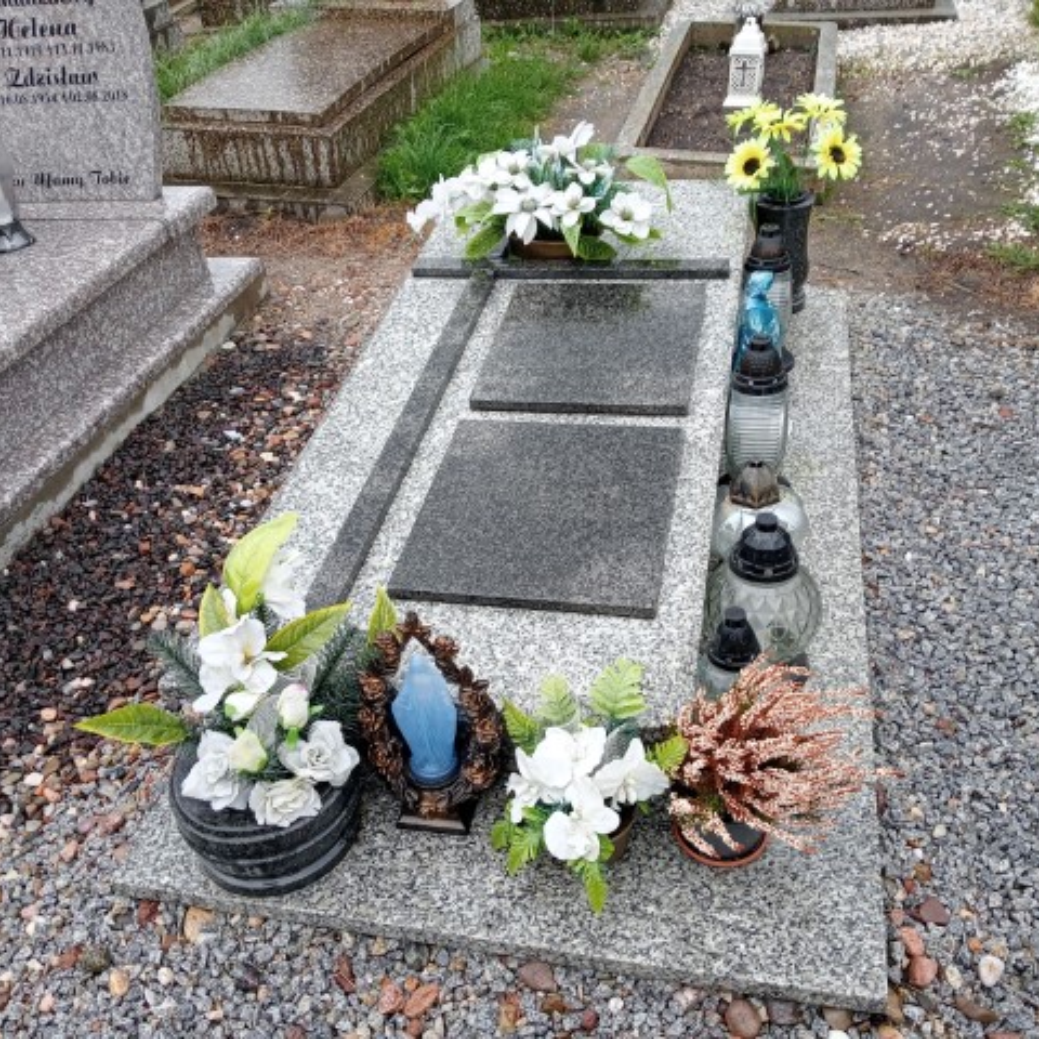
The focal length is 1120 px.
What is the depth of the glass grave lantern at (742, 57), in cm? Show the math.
Edge pixels: (752, 16), (740, 109)
Real size ≈ 37.6 cm
Size in pixels = √((752 − 740)² + (109 − 16)²) = 94 px
Depth = focal length × real size ÷ size in pixels = 1120 × 37.6 ÷ 94 = 448.0 cm
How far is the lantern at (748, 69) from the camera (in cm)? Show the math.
Edge pixels: (752, 16), (740, 109)
Real size ≈ 37.6 cm
Size in pixels = √((752 − 740)² + (109 − 16)²) = 94 px
Depth = focal length × real size ÷ size in pixels = 1120 × 37.6 ÷ 94 = 448.0 cm
